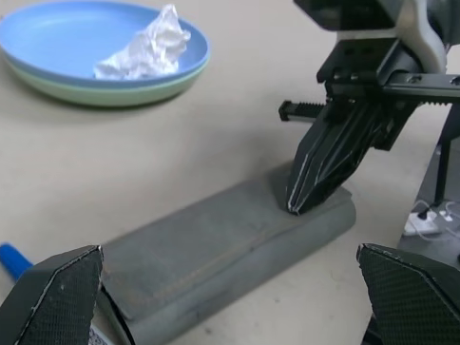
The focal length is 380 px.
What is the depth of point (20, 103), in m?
0.298
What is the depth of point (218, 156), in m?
0.284
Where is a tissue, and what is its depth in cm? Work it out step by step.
Pixel: (155, 48)
Opposite edges: (132, 39), (163, 75)
Size in the image = sqrt((163 - 132)**2 + (75 - 39)**2) = 48 px
Physical size ~ 3.8 cm
Distance from the camera = focal length * physical size / size in the image = 380 * 3.8 / 48 = 30.1 cm
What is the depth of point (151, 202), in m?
0.242
